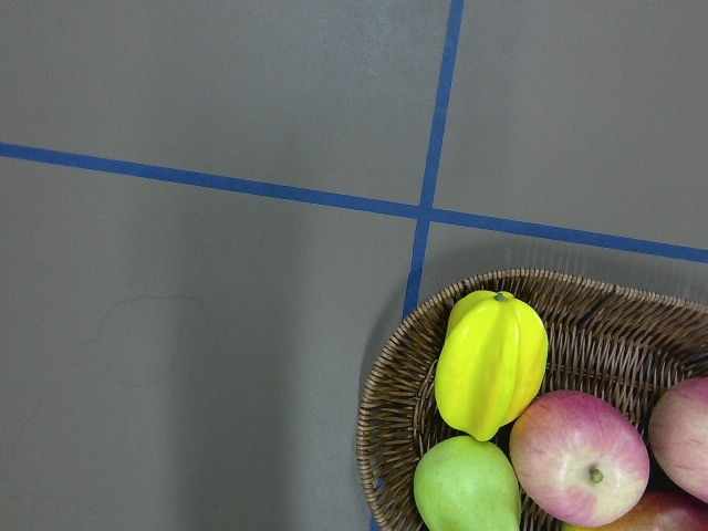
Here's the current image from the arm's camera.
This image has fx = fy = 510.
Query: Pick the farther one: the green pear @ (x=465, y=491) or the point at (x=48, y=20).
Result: That's the point at (x=48, y=20).
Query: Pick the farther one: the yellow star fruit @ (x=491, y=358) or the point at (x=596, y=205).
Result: That's the point at (x=596, y=205).
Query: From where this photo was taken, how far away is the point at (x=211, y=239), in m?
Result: Its depth is about 0.388 m.
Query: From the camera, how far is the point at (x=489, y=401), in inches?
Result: The point at (x=489, y=401) sits about 12.7 in away.
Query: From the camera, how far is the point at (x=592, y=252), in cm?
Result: I'd estimate 39.1 cm.
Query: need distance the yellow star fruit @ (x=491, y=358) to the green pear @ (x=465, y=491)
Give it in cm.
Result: Looks like 9.0 cm.
